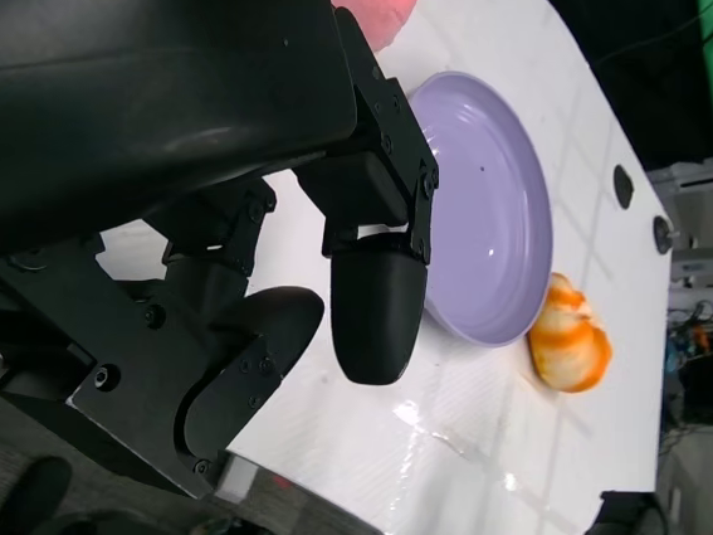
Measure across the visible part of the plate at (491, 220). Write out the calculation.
True size ~ 20.0 cm
Edges: (474, 79), (495, 346)
Apparent size = sqrt((495 - 474)**2 + (346 - 79)**2) = 268 px
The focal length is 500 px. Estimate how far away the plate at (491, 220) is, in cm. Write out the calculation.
Depth = focal length * true size / apparent size = 500 * 20.0 / 268 = 37.3 cm
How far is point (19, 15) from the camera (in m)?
0.053
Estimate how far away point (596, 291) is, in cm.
54.8
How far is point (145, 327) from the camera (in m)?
0.084
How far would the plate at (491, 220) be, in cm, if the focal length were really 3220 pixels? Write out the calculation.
Depth = focal length * true size / apparent size = 3220 * 20.0 / 268 = 240.3 cm
